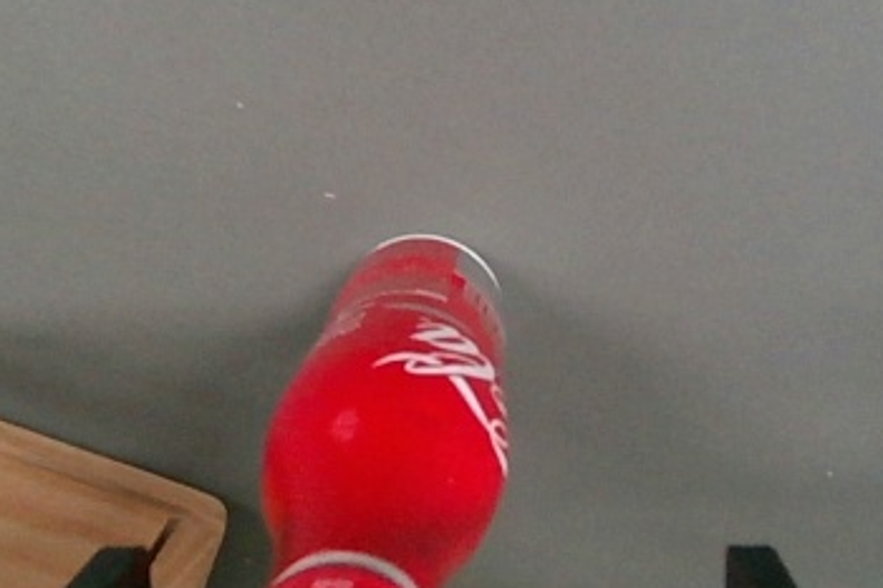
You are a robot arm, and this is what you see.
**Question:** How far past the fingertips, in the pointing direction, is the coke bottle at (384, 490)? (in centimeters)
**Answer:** 3.1 cm

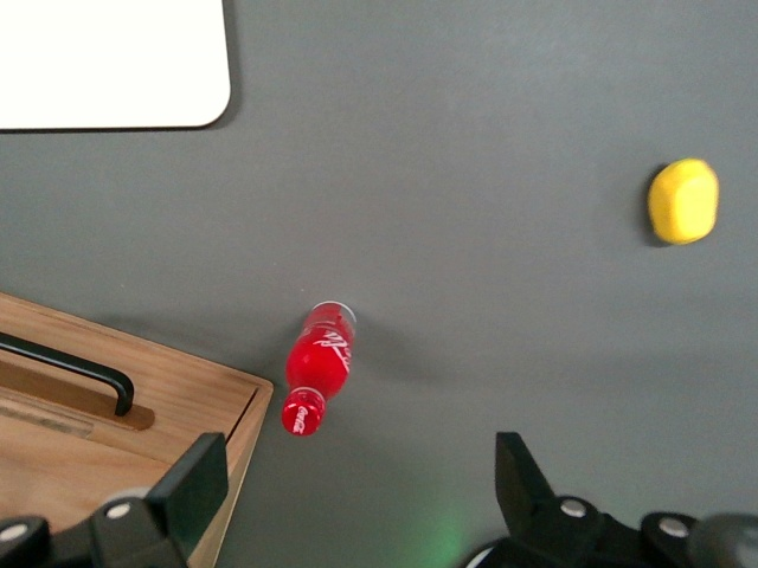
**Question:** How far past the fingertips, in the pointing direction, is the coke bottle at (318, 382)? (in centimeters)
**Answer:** 19.6 cm

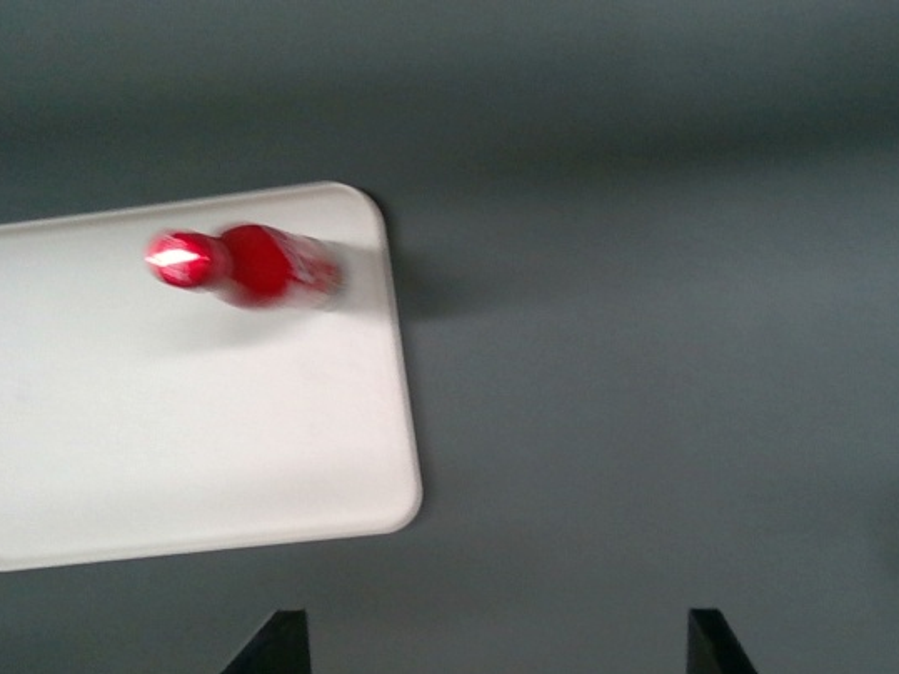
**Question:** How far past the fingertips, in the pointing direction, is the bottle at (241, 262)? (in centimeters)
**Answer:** 20.1 cm

